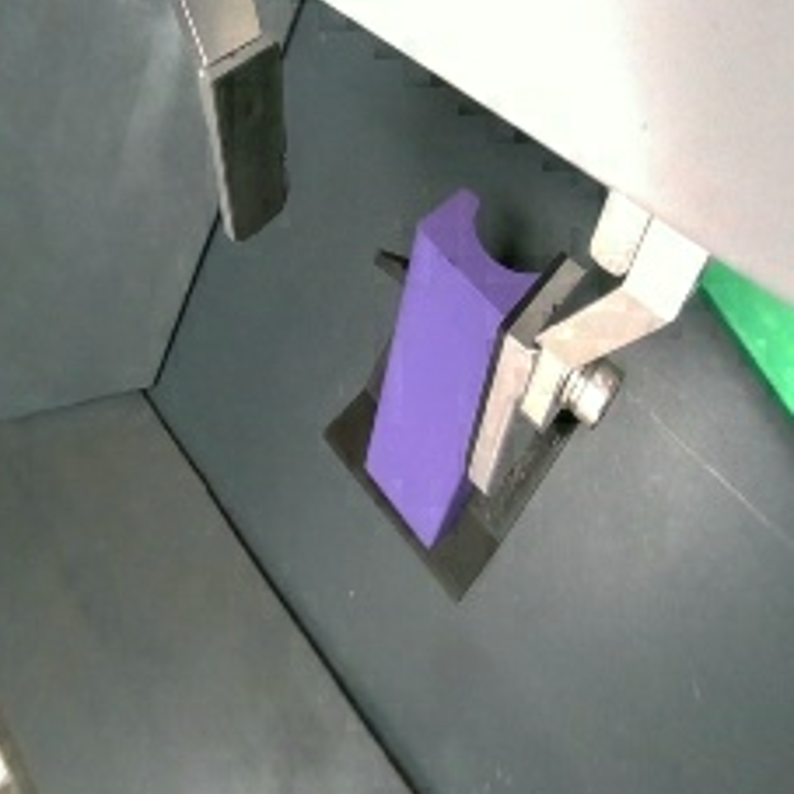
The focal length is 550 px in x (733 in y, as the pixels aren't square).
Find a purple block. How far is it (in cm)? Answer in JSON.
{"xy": [456, 299], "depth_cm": 23.2}
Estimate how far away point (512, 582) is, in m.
0.35
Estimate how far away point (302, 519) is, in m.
0.43
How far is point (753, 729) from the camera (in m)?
0.28
